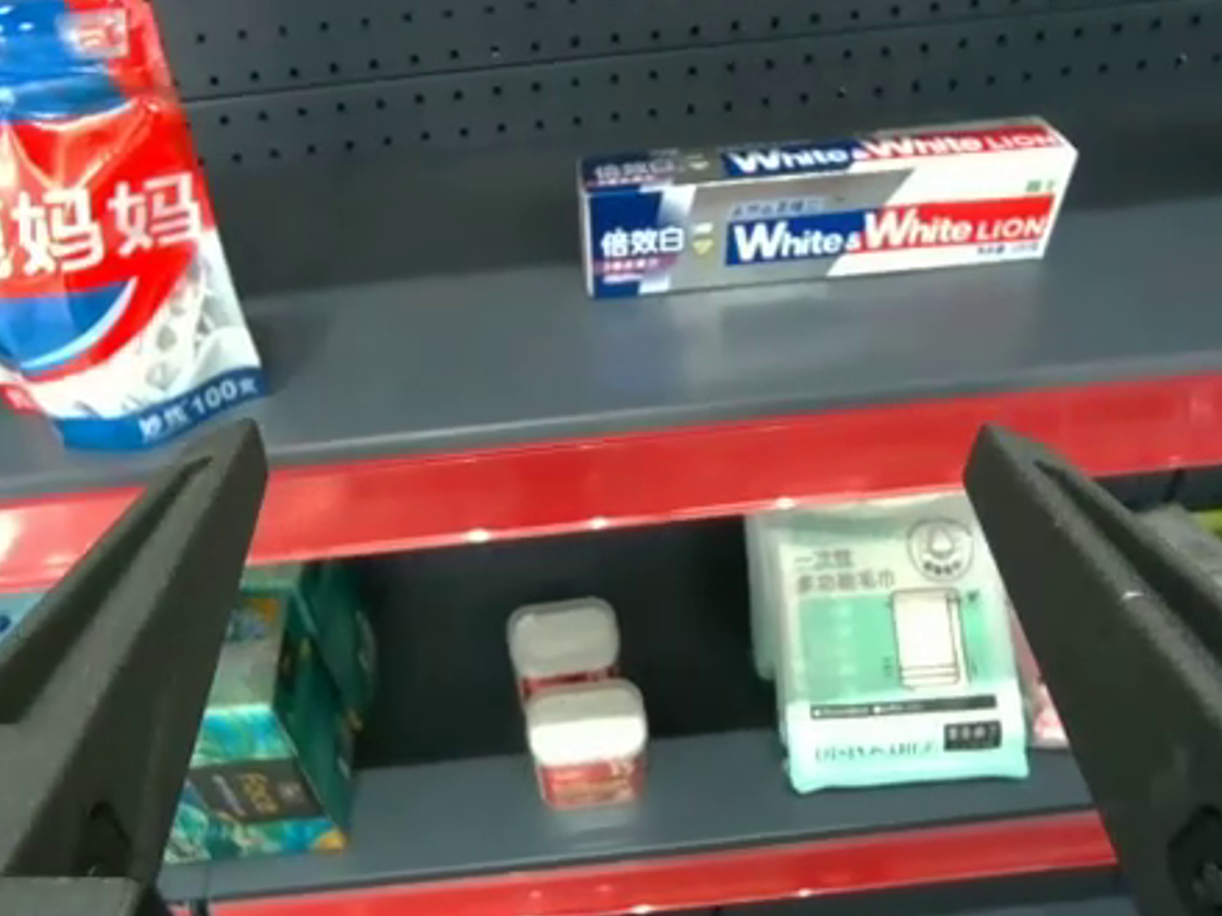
The length of the toothpaste box at <908, 199> is about 22.2 centimeters.
The toothpaste box at <908, 199> is at a depth of 42.3 centimeters.
The true width of the toothpaste box at <908, 199> is 6.0 centimeters.
